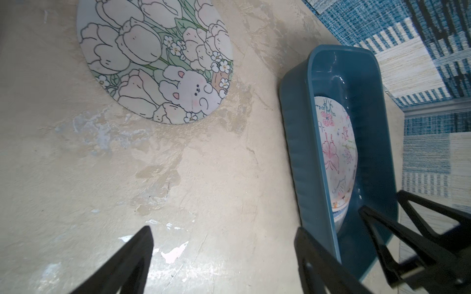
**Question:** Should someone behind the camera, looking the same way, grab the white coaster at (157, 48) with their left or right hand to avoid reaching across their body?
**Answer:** Left.

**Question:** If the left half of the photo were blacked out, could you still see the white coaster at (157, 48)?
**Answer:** No.

